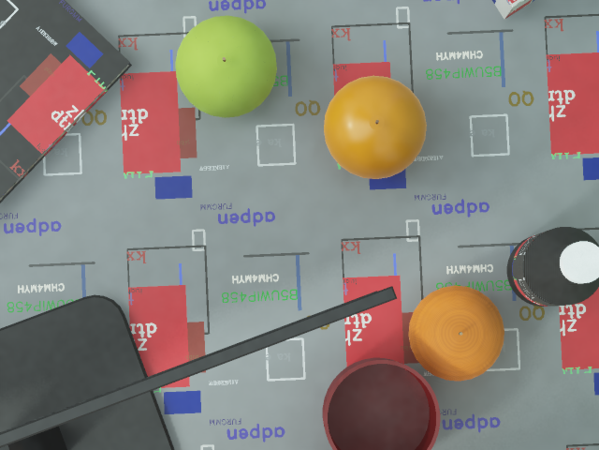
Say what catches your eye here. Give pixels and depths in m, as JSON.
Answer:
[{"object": "bottle", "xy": [555, 267], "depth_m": 1.400}]

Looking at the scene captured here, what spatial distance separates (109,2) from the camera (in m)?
1.60

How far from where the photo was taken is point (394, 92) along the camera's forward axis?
60.27 inches

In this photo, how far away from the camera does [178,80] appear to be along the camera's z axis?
1554 mm

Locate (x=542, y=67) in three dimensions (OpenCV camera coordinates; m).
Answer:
(0.204, -0.132, 1.600)

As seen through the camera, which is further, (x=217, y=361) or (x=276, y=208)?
(x=276, y=208)

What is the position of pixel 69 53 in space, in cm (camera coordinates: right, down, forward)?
(-19.1, -14.2, 158.1)

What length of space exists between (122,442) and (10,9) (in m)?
0.37

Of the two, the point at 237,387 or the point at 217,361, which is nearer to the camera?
the point at 217,361

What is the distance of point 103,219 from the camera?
5.229 feet

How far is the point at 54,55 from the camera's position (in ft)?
5.19

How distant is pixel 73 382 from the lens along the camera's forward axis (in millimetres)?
1577

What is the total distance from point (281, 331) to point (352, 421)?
483mm

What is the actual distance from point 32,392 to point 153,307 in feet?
0.40

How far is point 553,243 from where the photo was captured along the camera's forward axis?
142.8 cm

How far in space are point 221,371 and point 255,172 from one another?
0.17 m

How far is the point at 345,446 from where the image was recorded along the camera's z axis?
1.58m
